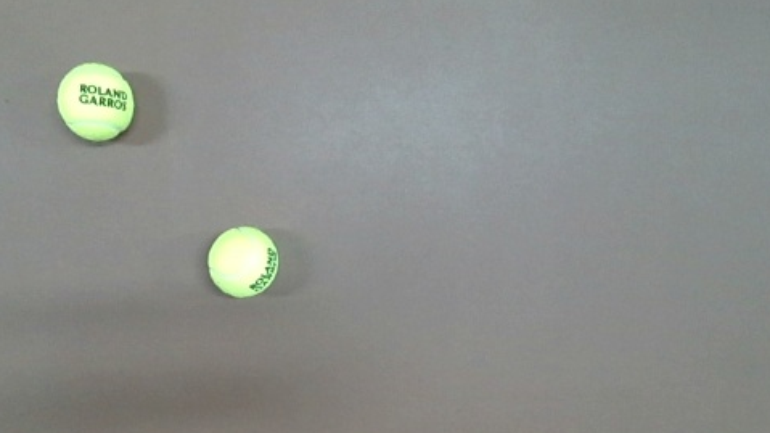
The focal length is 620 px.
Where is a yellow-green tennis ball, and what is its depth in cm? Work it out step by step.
Location: (94, 98)
Opposite edges: (66, 124), (124, 80)
Span in pixels = √((124 - 66)² + (124 - 80)²) = 73 px
Physical span ≈ 6.5 cm
Depth = focal length × physical span / span in pixels = 620 × 6.5 / 73 = 55.2 cm
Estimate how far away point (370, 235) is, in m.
0.631
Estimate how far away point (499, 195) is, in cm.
62.2
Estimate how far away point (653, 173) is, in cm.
61.6
